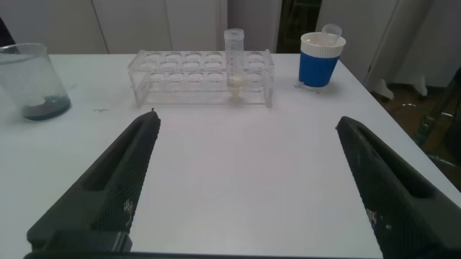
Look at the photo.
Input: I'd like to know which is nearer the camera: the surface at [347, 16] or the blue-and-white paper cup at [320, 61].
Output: the blue-and-white paper cup at [320, 61]
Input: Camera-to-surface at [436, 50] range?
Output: about 164.1 centimetres
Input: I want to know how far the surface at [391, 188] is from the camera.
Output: about 8.1 centimetres
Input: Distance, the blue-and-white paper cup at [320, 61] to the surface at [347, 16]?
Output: about 123.9 centimetres
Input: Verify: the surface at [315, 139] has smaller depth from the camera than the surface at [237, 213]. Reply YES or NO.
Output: NO
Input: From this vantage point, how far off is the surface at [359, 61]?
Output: about 151.6 centimetres
